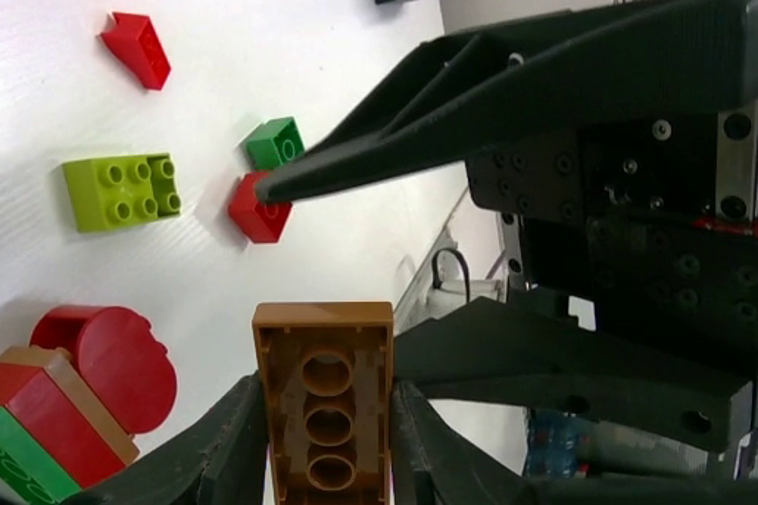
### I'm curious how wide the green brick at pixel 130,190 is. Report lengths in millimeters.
~31 mm

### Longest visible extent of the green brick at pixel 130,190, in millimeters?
~50 mm

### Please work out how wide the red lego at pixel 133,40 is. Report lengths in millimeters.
~21 mm

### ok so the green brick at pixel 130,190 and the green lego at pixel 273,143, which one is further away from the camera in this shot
the green lego

